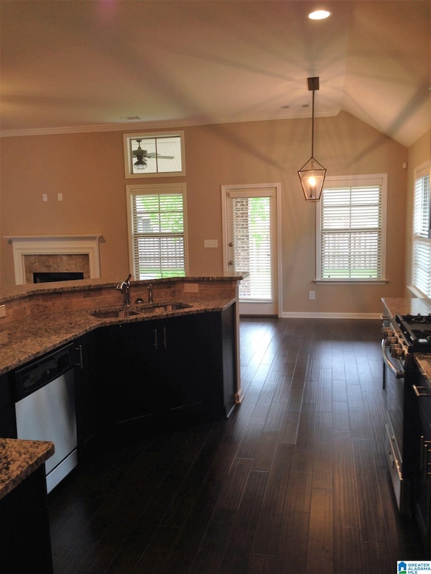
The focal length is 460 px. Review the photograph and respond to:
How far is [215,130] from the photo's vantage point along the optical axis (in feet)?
23.0

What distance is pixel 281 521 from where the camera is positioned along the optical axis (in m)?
2.28

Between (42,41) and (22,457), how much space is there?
145 inches

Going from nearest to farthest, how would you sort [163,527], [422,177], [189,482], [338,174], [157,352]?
1. [163,527]
2. [189,482]
3. [157,352]
4. [422,177]
5. [338,174]

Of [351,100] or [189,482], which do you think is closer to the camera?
[189,482]

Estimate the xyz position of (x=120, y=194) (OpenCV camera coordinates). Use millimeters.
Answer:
(-1511, -1473, 7328)

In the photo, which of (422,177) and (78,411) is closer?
(78,411)

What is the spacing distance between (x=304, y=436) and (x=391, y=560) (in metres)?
1.25

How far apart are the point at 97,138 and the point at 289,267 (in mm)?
3659

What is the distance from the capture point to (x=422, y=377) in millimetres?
1938

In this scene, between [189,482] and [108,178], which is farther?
[108,178]

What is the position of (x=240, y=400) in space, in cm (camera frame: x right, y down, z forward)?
(21, 96, 388)

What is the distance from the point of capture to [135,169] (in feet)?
24.0

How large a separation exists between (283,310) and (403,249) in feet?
6.53

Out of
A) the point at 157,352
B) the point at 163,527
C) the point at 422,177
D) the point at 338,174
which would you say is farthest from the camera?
the point at 338,174

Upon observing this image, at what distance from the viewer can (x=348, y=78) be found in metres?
5.04

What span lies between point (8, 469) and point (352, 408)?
118 inches

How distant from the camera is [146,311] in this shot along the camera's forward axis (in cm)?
367

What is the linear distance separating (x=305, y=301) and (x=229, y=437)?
4.20 meters

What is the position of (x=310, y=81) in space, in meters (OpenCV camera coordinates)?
(1.06, -2.29, 5.12)

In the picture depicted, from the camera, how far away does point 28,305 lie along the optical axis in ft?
10.8

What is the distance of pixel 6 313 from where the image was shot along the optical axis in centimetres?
302

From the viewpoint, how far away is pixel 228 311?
370 centimetres
